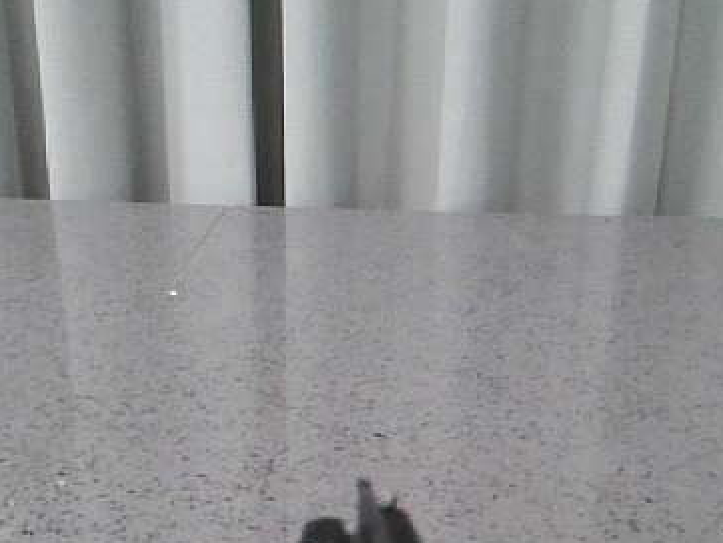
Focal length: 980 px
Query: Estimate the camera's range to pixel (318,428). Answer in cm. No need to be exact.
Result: 38 cm or so.
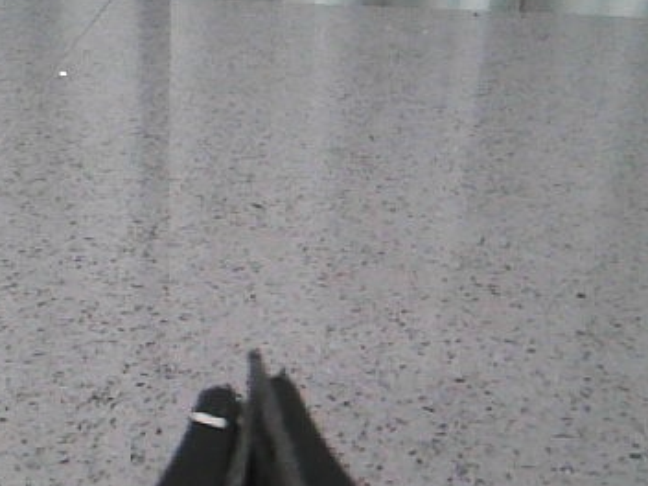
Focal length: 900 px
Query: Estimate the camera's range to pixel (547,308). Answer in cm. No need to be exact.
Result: 31 cm or so.
